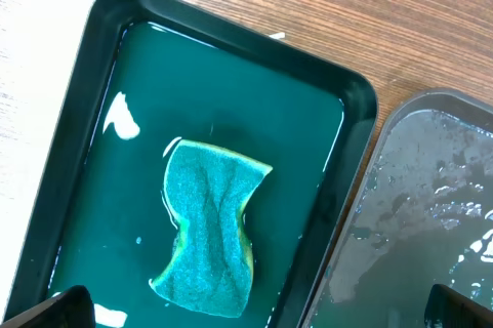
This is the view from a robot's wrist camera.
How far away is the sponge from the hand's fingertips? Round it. 0.14 metres
